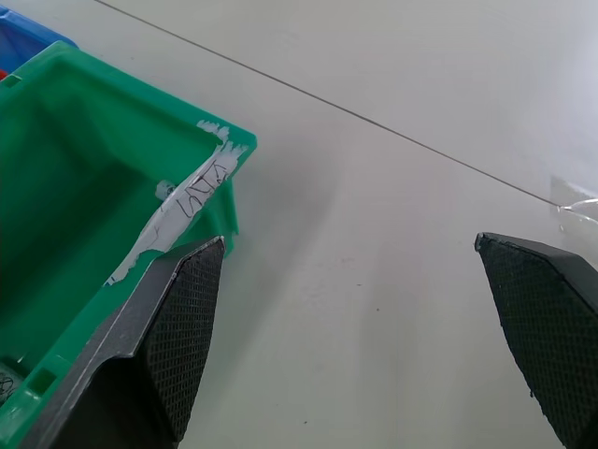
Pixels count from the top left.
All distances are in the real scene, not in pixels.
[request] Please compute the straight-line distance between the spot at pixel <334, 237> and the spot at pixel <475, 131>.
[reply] The vector from the spot at pixel <334, 237> to the spot at pixel <475, 131> has a length of 13.7 cm.
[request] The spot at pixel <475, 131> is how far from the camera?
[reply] The image puts the spot at pixel <475, 131> at a depth of 25.9 cm.
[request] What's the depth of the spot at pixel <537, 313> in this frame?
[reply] The spot at pixel <537, 313> is at a depth of 7.4 cm.
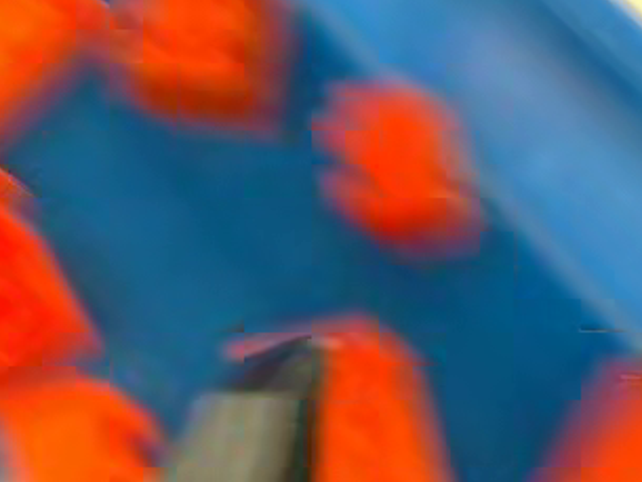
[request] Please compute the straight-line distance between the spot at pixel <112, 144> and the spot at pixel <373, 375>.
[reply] The vector from the spot at pixel <112, 144> to the spot at pixel <373, 375> has a length of 7.9 cm.
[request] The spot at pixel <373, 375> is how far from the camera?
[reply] The image puts the spot at pixel <373, 375> at a depth of 16.2 cm.
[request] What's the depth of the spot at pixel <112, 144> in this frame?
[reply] The spot at pixel <112, 144> is at a depth of 18.9 cm.
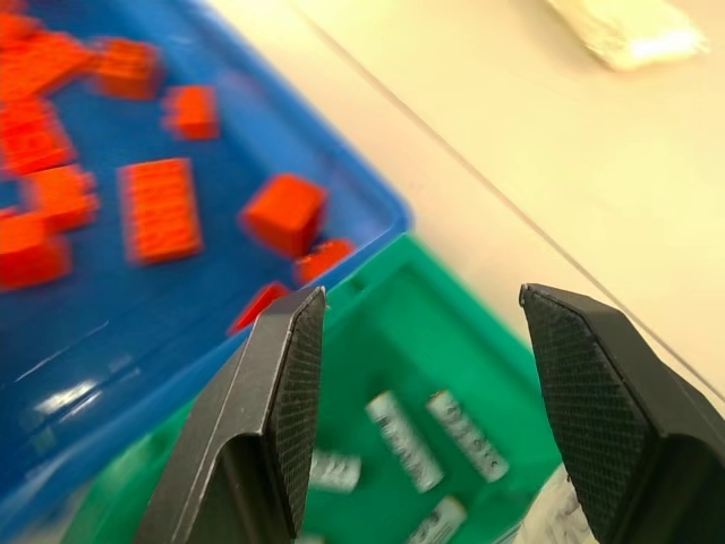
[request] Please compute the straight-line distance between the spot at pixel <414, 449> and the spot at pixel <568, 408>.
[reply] The vector from the spot at pixel <414, 449> to the spot at pixel <568, 408> has a length of 14.1 cm.
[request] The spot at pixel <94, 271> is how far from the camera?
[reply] The image puts the spot at pixel <94, 271> at a depth of 23.1 cm.
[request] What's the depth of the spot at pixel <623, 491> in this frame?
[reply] The spot at pixel <623, 491> is at a depth of 6.5 cm.
